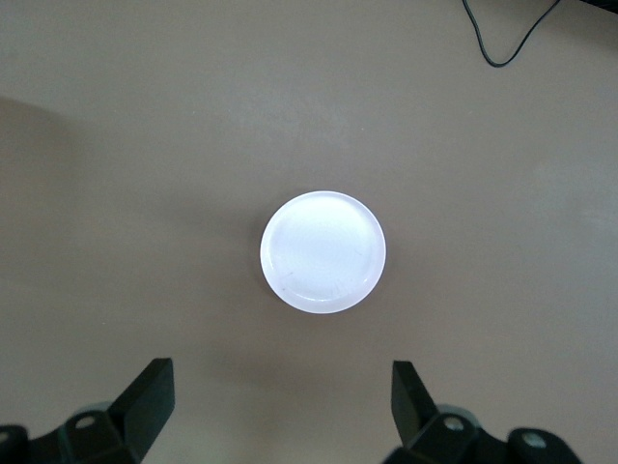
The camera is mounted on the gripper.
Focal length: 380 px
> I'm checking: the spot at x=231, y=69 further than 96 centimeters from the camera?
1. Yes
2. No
2
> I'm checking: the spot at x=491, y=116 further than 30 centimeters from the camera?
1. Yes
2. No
1
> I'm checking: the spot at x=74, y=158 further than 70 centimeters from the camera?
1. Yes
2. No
2
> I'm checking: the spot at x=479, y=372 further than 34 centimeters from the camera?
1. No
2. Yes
2
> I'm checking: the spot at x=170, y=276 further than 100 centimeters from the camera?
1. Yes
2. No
2
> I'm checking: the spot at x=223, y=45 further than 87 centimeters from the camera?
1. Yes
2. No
2
